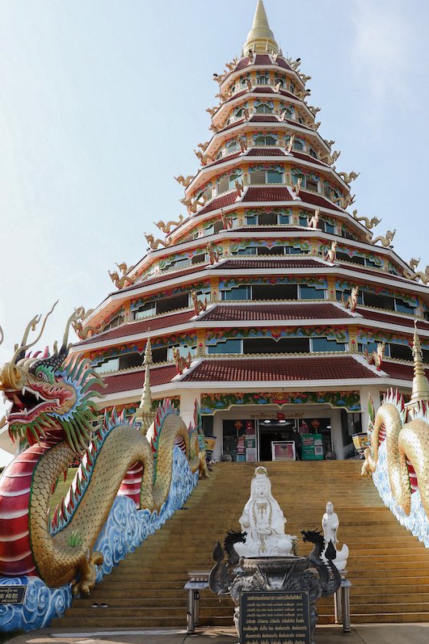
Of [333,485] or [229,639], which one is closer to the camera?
[229,639]

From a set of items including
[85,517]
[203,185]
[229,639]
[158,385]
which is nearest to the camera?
[229,639]

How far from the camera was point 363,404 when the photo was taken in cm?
2138

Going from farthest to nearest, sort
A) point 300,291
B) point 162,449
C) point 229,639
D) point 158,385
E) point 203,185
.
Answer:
point 203,185 > point 300,291 > point 158,385 > point 162,449 > point 229,639

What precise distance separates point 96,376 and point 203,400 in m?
10.4

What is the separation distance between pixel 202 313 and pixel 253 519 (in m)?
13.6

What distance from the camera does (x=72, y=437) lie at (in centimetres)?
1080

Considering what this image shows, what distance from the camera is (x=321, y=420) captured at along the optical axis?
2374cm

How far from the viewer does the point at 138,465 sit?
13.0m

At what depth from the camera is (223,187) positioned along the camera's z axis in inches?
1194

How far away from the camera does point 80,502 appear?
436 inches

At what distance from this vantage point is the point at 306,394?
21.7 meters

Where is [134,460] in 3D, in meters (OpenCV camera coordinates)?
(-1.37, 2.35, 11.95)

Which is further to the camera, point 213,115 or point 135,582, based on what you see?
point 213,115

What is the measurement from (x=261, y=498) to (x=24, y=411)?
12.2 ft

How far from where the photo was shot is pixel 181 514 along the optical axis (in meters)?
14.8

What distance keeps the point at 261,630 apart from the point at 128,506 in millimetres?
5766

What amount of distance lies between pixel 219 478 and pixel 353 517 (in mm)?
5012

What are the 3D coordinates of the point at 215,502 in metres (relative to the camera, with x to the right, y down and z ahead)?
(0.04, 3.99, 15.43)

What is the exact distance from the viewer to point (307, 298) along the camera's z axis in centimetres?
2464

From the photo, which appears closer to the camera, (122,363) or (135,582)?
(135,582)

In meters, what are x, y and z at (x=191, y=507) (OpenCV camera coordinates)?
(-0.48, 4.08, 15.47)

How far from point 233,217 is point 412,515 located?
16.8m
